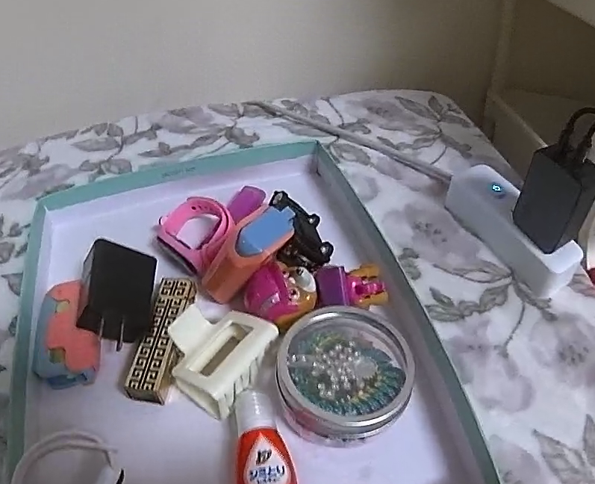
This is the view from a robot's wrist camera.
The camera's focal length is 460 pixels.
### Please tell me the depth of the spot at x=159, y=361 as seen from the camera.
22.7 cm

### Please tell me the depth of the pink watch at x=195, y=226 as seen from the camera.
32.8 cm

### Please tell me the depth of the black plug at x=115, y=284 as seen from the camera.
24.2 cm

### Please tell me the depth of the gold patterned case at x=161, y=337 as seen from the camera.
23.8 cm

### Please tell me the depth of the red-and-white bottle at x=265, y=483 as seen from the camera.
17.8 cm

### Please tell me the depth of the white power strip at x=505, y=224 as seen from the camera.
31.1 cm

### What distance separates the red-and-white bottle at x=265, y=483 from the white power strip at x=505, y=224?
24.3 cm

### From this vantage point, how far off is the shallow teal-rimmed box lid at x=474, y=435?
19.6 cm

